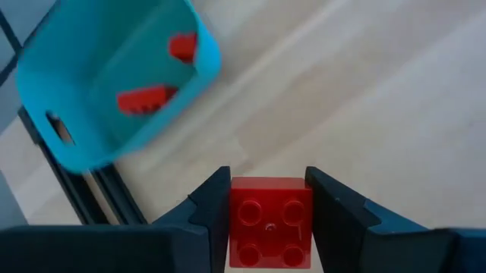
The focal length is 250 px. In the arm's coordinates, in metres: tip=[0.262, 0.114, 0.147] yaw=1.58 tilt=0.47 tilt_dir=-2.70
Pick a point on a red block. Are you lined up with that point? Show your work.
Red block: pixel (269, 223)
Spot straight below the gripper: (267, 181)
Error right in the picture ≈ 0.004 m
Error up in the picture ≈ -0.013 m
Picture right, in the arm's axes = (cos(yaw), sin(yaw)) = (cos(1.58), sin(1.58)) = (-0.009, 1.000)
Picture up, in the arm's axes = (-sin(yaw), cos(yaw)) = (-1.000, -0.009)
Move = error right × picture right + error up × picture up = 0.004 × (-0.009, 1.000) + (-0.013) × (-1.000, -0.009) = (0.013, 0.004) m
Target = tip + move = (0.262, 0.114) + (0.013, 0.004) = (0.275, 0.118) m
Length of the move = √(0.013² + 0.004²) = 0.014 m
Lined up (within 0.02 m)? 0.014 < 0.02, so yes
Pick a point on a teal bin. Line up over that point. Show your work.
Teal bin: pixel (115, 84)
Spot straight below the gripper: (267, 181)
Error right in the picture ≈ -0.225 m
Error up in the picture ≈ 0.109 m
Picture right, in the arm's axes = (cos(yaw), sin(yaw)) = (cos(1.58), sin(1.58)) = (-0.009, 1.000)
Picture up, in the arm's axes = (-sin(yaw), cos(yaw)) = (-1.000, -0.009)
Move = error right × picture right + error up × picture up = -0.225 × (-0.009, 1.000) + 0.109 × (-1.000, -0.009) = (-0.107, -0.226) m
Target = tip + move = (0.262, 0.114) + (-0.107, -0.226) = (0.155, -0.112) m
Length of the move = √((-0.107)² + (-0.226)²) = 0.250 m
Lined up already (within 0.02 m)? 0.250 ≥ 0.02, so no
